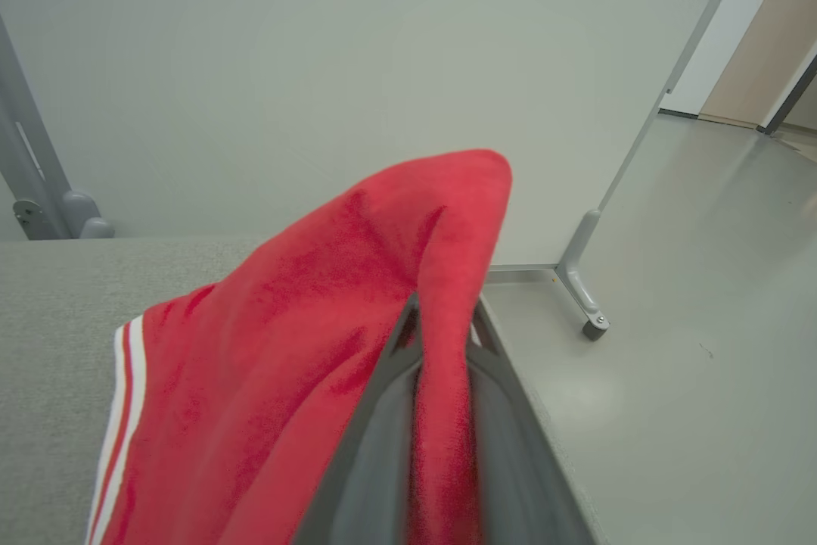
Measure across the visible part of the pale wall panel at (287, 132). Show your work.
Actual size ~ 98.2 cm
Edges: (48, 132), (638, 132)
Size in pixels = 638 - 48 = 590 px
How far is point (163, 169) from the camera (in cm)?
55.6
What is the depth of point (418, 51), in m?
0.547
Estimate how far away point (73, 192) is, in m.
0.540
